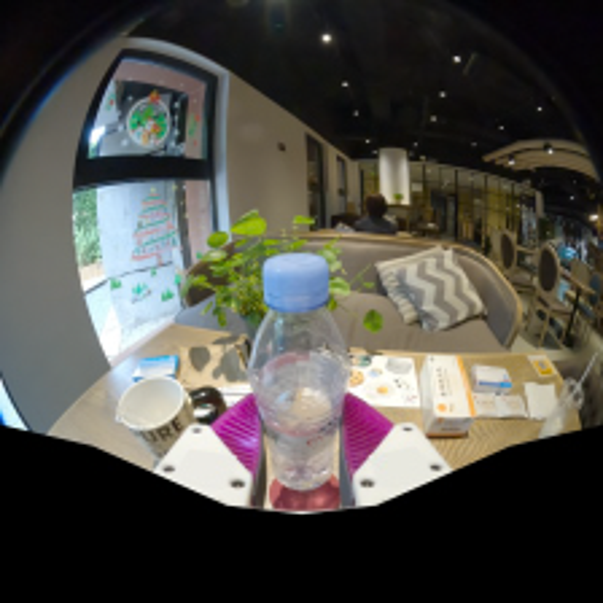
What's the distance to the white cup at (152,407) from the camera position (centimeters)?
~22.9 centimeters
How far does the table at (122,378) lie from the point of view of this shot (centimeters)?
~39.3 centimeters
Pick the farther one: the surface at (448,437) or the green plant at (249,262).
The green plant at (249,262)
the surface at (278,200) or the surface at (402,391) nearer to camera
The surface at (402,391)
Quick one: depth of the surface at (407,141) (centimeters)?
~369.8 centimeters
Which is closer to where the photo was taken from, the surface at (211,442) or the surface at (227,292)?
The surface at (211,442)
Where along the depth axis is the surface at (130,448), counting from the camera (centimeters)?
~23.5 centimeters
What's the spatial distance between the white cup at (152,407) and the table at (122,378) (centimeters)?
~27.9 centimeters
